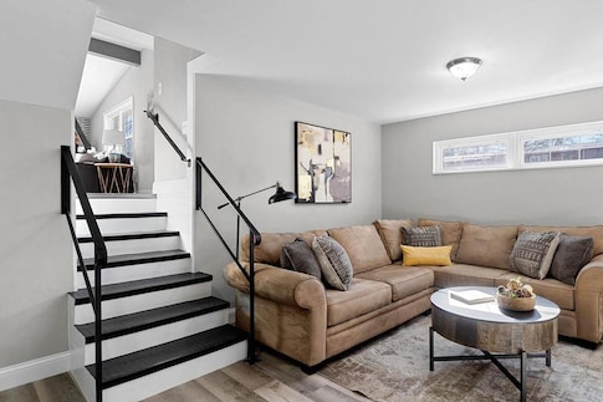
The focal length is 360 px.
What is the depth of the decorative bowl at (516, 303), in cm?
245.9
